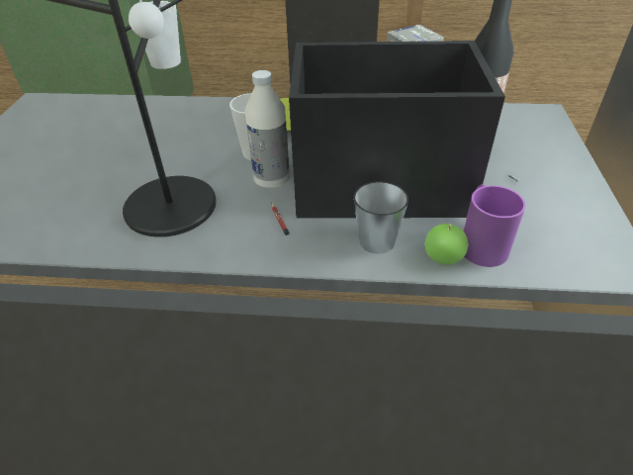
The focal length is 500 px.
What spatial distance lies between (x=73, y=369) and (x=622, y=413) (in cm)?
53.7

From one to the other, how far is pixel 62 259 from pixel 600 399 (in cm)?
74.4

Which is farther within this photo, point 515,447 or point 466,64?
point 466,64

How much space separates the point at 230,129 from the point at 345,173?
38.9cm

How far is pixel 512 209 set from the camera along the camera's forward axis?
73.9 centimetres

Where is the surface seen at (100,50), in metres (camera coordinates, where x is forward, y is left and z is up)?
(1.958, 0.854, 0.736)

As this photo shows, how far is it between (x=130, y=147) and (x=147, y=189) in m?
0.181

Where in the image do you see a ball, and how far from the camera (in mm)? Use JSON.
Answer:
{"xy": [145, 20], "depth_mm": 513}

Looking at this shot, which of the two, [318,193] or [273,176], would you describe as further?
[273,176]

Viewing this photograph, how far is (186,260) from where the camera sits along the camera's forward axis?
2.533 ft

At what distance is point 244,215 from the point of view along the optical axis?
2.791 feet

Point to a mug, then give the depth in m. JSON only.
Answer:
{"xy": [490, 229], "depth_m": 0.702}

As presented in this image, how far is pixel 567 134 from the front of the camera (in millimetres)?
1023

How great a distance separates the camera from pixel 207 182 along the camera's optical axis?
92.2 cm

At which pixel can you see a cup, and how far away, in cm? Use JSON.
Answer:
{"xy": [379, 226], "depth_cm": 72.4}

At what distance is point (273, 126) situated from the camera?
2.707ft

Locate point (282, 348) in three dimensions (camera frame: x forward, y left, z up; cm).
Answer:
(44.5, 3.1, -10.0)

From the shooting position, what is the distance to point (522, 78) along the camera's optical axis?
8.538 feet

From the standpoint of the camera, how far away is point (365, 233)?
74.9cm

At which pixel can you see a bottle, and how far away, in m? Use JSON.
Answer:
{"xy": [267, 133], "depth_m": 0.830}
